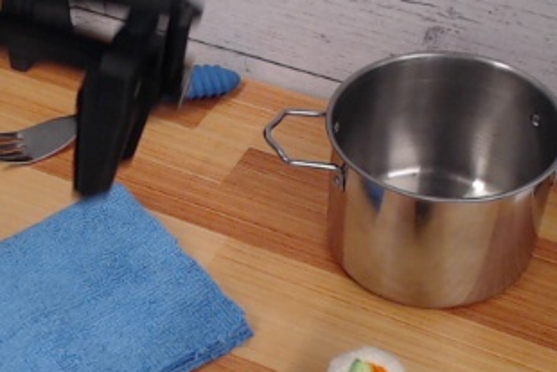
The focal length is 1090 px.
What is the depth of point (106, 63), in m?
0.302
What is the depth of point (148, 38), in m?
0.306
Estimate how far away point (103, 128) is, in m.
0.314
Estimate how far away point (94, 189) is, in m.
0.330
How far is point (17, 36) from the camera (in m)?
0.316
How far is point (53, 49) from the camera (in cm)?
31.5
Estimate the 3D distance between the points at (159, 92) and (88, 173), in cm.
3.4
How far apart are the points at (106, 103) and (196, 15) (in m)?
0.036
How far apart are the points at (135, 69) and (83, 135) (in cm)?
2.9
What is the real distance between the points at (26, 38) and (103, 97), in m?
0.030
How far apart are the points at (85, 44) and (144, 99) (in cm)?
2.3
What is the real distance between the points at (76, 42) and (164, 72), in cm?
2.8
